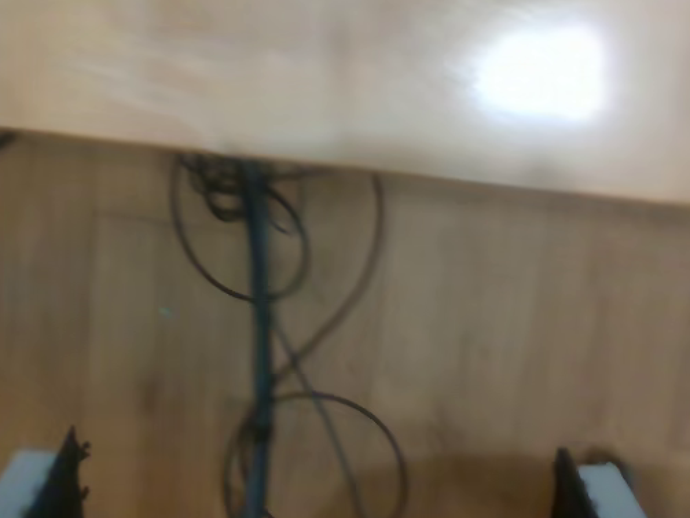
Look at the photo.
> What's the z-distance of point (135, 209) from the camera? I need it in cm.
100.5 cm.
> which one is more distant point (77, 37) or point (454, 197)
Point (454, 197).
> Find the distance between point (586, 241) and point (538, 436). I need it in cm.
24.1 cm.
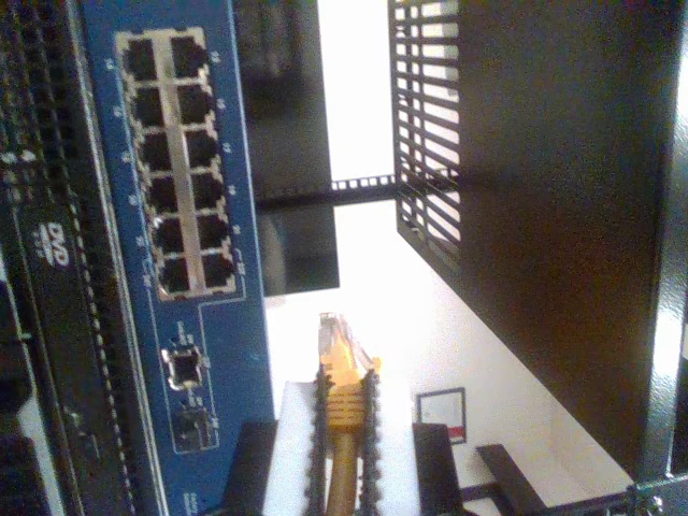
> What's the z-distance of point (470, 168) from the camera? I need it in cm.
44.8 cm.
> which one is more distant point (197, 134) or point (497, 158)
Point (497, 158).
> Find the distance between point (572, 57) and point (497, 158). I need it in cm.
10.5 cm.
